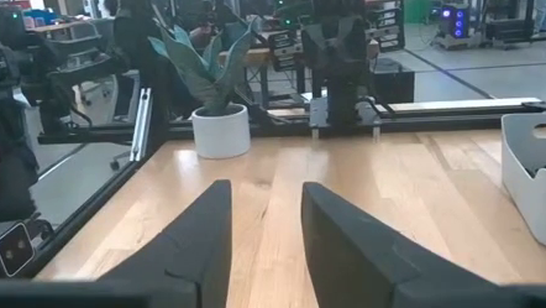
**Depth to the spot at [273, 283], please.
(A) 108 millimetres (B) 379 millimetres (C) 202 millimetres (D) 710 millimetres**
B

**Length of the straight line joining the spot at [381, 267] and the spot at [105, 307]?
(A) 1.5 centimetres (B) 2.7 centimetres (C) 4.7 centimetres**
C

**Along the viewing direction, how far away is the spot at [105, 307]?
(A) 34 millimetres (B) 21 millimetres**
A

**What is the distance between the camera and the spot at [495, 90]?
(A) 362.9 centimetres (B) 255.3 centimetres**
A

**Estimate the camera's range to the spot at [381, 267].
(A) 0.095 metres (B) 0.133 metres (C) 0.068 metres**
C

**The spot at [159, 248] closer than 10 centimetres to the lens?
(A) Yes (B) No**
A

